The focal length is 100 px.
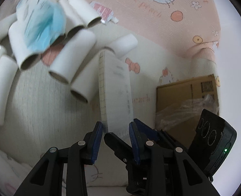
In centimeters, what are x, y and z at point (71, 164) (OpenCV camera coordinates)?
(-3.2, 4.4, 4.9)

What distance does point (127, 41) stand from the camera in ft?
0.65

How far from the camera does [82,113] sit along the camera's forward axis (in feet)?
0.54

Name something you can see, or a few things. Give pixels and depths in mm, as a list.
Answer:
- brown cardboard box [184, 95]: 229 mm
- notebook [116, 92]: 146 mm

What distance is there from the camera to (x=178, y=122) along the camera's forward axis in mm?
222

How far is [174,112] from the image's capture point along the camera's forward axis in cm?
24.0

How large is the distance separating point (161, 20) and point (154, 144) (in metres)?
0.42

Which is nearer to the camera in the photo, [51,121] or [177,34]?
[51,121]

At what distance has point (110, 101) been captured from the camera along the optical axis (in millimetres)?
132

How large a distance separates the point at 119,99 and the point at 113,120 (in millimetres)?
36

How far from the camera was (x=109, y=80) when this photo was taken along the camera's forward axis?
0.450 feet

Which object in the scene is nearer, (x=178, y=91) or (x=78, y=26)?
(x=78, y=26)

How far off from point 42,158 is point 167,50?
531mm

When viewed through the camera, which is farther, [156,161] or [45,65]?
[45,65]

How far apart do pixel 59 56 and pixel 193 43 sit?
0.60 m

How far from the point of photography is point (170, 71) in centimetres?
39.1

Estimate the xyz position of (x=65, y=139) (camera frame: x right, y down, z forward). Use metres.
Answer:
(-0.094, 0.072, 0.142)

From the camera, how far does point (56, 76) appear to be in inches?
5.40
